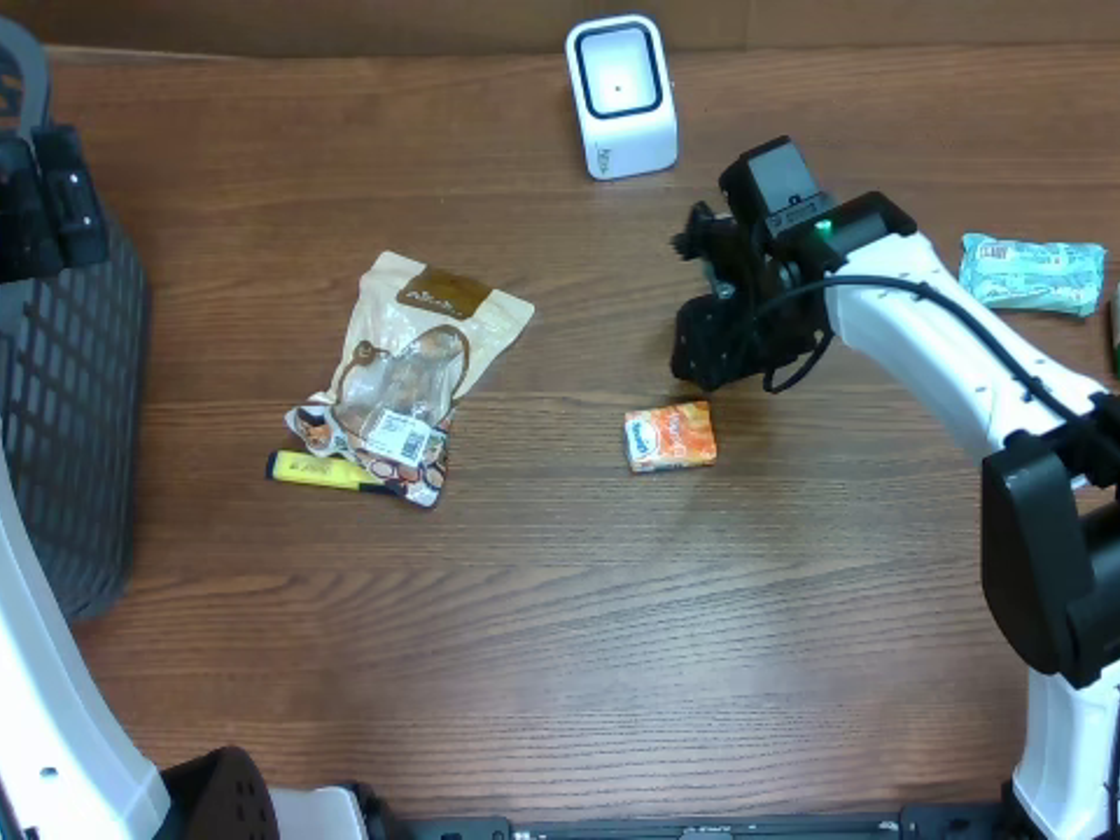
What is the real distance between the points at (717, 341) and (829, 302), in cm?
17.1
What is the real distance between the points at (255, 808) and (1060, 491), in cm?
38.4
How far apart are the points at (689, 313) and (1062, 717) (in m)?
0.38
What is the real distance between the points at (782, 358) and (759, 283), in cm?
7.9
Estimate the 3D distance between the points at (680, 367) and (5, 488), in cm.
56.1
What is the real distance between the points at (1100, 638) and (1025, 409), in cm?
11.5
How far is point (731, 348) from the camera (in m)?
0.80
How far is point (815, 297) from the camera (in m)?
0.65
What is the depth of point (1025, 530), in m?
0.48
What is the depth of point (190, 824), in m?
0.39
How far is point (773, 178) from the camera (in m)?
0.71
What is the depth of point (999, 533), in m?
0.51
